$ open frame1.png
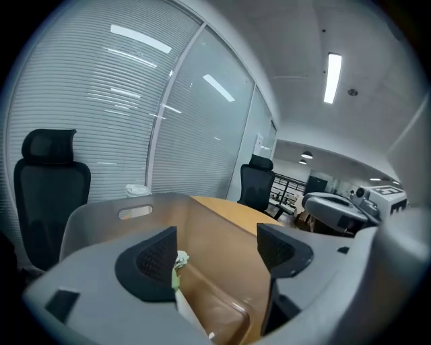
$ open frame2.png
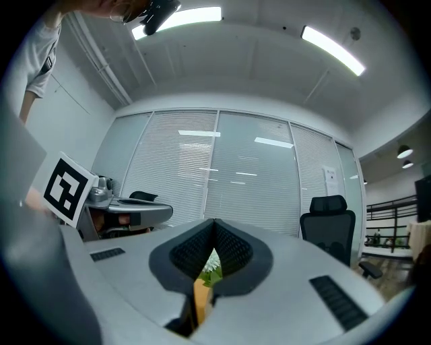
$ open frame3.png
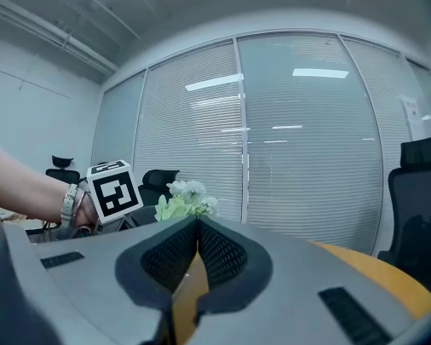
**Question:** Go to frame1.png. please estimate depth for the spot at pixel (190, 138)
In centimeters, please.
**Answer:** 83.3 cm

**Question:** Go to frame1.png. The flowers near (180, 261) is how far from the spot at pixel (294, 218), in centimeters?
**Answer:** 318.2 cm

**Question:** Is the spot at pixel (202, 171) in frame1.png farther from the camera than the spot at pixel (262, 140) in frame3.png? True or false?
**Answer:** true

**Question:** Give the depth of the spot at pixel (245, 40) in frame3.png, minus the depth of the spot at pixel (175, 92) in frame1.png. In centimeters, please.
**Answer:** 26.1 cm

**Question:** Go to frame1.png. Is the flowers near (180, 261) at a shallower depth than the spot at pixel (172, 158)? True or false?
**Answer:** true

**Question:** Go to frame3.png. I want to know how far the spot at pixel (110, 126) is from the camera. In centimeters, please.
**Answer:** 135.0 cm

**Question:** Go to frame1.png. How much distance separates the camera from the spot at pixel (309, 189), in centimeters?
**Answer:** 177.9 cm

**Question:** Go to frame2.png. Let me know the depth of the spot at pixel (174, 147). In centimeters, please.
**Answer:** 122.0 cm

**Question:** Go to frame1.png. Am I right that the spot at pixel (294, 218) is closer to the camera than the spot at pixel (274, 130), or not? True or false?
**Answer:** true

